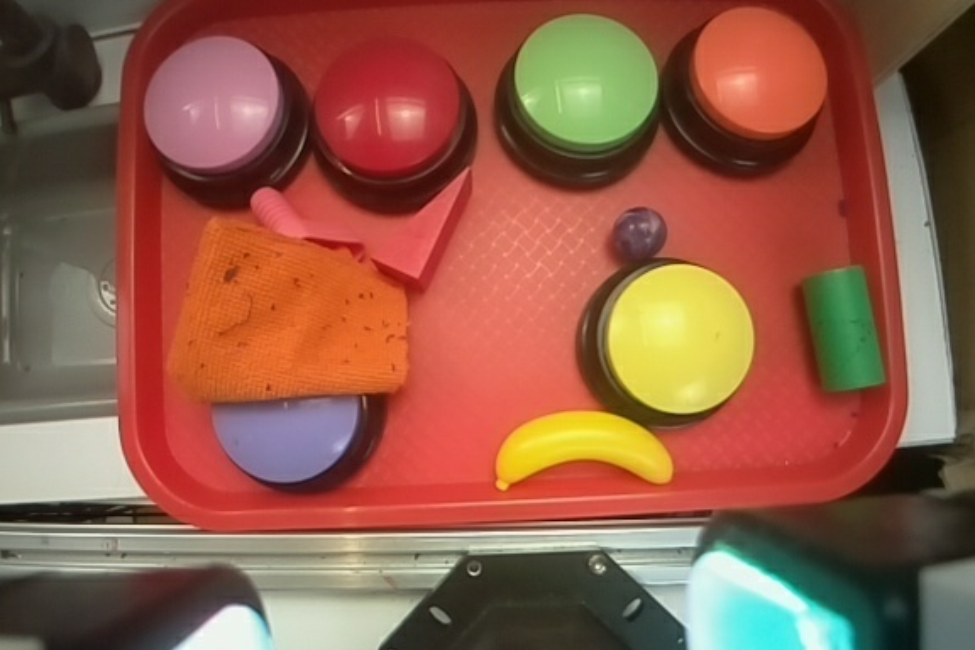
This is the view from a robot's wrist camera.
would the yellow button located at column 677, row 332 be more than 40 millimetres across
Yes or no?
yes

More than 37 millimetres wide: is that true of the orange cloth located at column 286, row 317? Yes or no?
yes

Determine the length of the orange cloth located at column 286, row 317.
97 millimetres

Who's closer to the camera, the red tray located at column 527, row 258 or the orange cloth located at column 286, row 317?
the orange cloth

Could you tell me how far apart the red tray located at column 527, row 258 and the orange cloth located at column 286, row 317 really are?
128 millimetres

